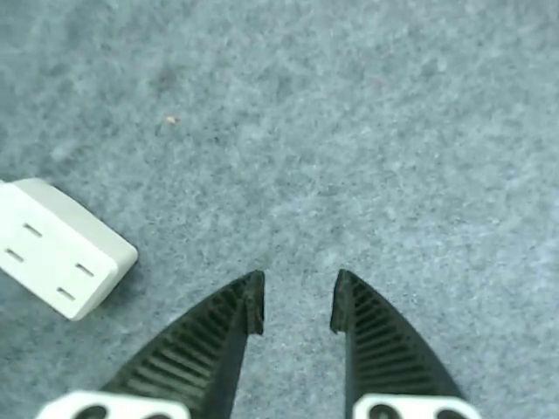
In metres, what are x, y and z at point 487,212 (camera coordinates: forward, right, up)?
(0.142, 0.071, -0.001)

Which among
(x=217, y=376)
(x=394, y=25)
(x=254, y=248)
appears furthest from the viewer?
(x=254, y=248)

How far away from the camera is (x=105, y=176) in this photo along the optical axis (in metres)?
0.149

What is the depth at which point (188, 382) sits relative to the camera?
0.078m

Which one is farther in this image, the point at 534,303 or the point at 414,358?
the point at 534,303

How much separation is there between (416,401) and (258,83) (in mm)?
107

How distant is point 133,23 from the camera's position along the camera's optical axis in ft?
0.448

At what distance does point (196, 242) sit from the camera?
0.152 m

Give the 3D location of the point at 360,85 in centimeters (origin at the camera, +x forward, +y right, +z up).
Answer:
(13.5, 2.4, 4.2)

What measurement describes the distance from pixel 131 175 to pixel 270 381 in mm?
100

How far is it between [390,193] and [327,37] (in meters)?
0.058

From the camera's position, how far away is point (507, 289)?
0.148 m

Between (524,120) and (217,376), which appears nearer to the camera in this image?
(217,376)

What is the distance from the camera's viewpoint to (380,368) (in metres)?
0.087

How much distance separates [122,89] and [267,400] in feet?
0.442

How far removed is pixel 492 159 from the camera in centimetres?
13.8

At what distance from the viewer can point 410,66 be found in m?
0.133

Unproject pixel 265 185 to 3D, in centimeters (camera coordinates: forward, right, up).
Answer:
(14.5, -0.9, 0.9)

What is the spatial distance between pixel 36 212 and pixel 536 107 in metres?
0.173

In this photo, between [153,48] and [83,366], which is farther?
[83,366]

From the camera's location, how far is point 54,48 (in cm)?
14.0

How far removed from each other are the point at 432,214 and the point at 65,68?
0.142 m

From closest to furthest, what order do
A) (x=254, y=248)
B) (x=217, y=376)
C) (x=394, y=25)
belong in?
(x=217, y=376)
(x=394, y=25)
(x=254, y=248)
